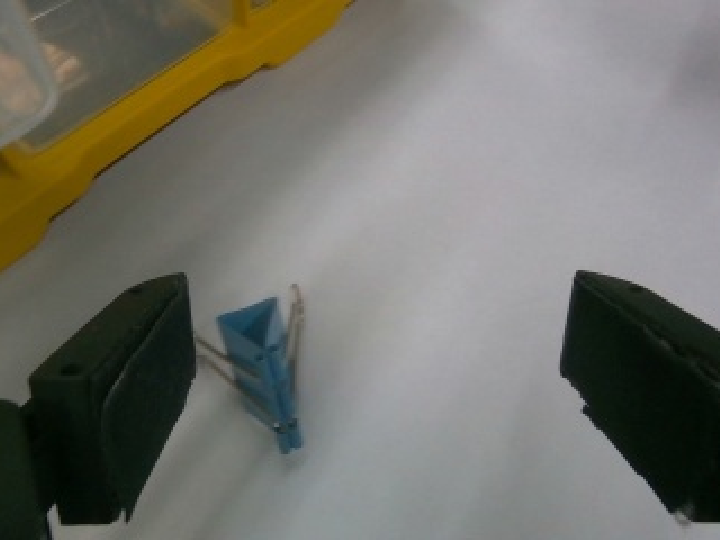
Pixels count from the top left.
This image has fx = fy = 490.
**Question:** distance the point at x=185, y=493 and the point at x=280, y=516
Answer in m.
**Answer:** about 0.032 m

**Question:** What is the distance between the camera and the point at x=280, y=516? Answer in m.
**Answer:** about 0.157 m

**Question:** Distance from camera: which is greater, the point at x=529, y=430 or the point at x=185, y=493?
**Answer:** the point at x=529, y=430

